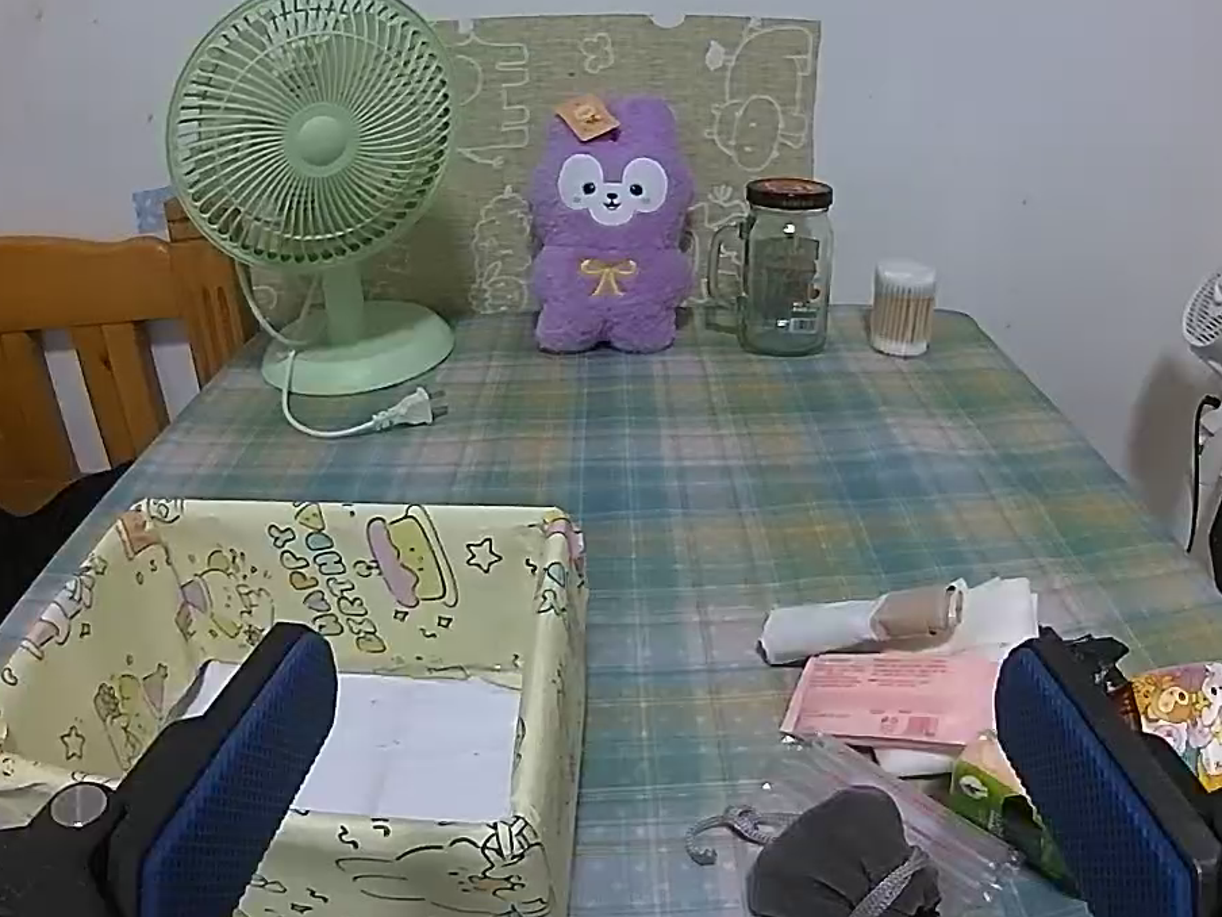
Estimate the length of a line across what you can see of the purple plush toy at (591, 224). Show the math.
Actual span ≈ 12.8 cm
Opposite edges: (533, 224), (683, 224)
Span in the image = 683 - 533 = 150 px
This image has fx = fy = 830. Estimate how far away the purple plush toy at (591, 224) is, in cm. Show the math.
Distance = focal length * actual span / span in the image = 830 * 12.8 / 150 = 70.8 cm
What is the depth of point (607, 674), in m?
0.373
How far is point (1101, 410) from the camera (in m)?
0.888
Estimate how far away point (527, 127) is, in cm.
72.9
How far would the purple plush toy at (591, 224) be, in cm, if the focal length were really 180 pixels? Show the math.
Distance = focal length * actual span / span in the image = 180 * 12.8 / 150 = 15.4 cm
